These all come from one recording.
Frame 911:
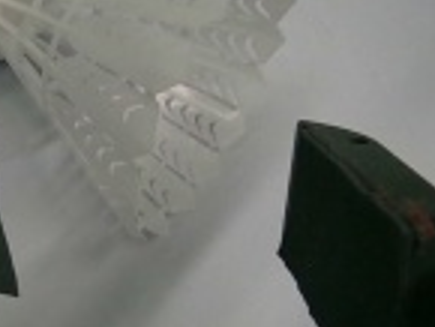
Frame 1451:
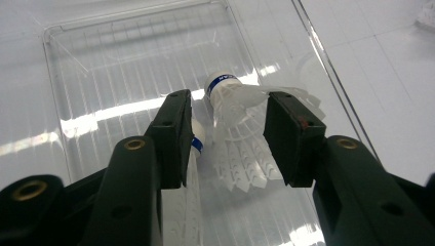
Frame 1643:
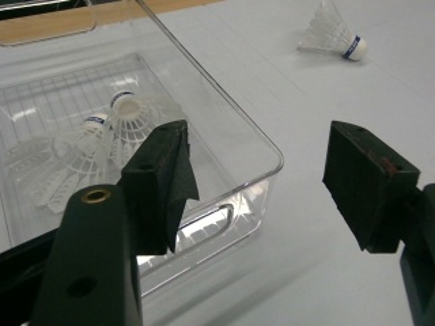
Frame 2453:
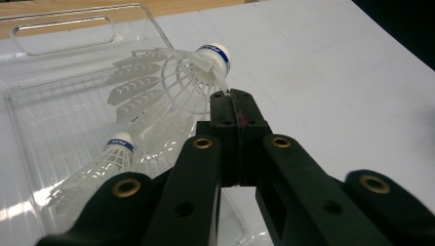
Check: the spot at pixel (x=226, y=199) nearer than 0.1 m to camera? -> No.
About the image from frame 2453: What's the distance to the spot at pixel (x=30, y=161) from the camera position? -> 0.203 m.
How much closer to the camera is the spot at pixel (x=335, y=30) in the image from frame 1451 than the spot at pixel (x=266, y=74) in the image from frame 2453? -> 0.131 m.
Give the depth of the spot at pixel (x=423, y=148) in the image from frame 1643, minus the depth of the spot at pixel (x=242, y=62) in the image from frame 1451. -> 0.078 m.
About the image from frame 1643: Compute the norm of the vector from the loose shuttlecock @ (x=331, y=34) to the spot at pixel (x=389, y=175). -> 0.310 m.
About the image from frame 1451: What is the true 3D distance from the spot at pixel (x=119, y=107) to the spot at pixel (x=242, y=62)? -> 0.104 m.
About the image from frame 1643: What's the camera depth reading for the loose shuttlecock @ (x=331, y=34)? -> 0.330 m.
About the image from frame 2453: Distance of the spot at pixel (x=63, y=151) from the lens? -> 0.214 m.
